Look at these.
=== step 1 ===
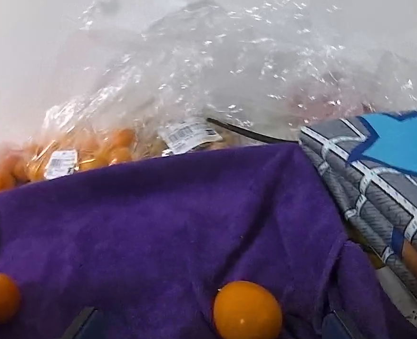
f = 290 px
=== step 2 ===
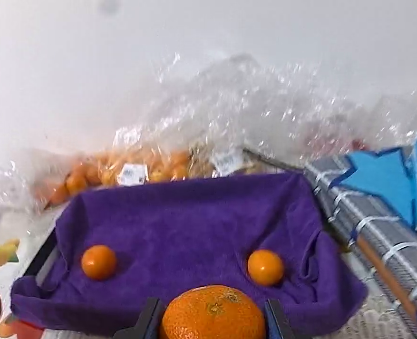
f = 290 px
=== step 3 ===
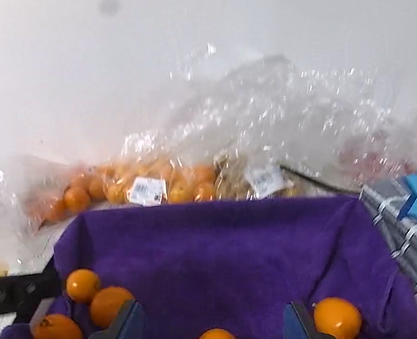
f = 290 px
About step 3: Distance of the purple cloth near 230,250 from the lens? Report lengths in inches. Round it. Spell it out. Eleven inches
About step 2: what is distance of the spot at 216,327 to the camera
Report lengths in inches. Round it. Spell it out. Three inches
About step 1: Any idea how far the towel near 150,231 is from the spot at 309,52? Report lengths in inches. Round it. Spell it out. Eleven inches
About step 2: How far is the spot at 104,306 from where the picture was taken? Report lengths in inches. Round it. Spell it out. Nine inches
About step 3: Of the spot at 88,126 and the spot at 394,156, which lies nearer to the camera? The spot at 394,156
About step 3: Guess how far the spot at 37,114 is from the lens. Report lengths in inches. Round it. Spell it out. Eighteen inches
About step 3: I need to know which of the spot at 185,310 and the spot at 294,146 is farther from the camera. The spot at 294,146
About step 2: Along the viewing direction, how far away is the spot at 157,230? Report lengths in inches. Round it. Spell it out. Fourteen inches
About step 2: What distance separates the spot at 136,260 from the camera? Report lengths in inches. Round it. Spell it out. Twelve inches
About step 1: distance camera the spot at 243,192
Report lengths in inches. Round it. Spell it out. Nine inches
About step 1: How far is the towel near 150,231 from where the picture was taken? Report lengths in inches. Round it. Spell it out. Nine inches
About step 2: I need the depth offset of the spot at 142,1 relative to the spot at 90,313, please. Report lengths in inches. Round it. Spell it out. Nine inches
